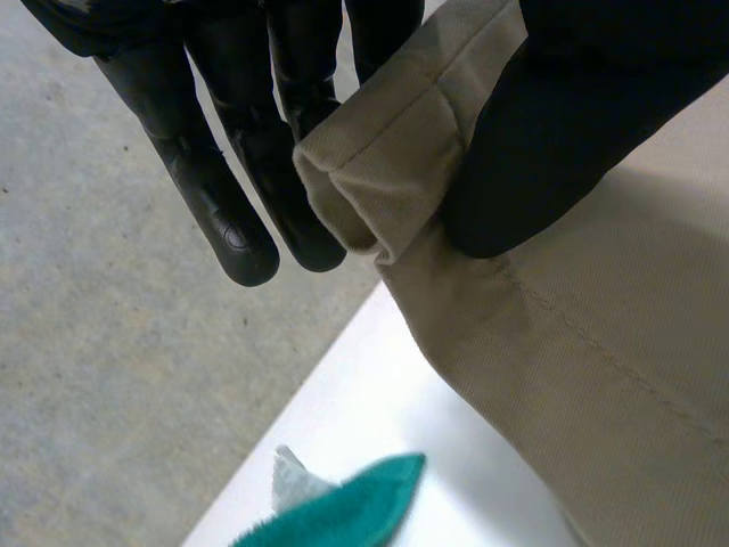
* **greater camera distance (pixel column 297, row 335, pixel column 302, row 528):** pixel column 297, row 335
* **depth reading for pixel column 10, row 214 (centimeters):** 45.4
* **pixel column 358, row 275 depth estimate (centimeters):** 55.6
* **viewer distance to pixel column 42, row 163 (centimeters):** 46.1
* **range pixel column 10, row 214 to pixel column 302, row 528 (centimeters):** 44.1
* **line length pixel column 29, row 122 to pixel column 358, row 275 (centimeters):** 38.5
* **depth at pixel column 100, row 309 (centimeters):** 47.9
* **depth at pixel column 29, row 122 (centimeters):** 45.7
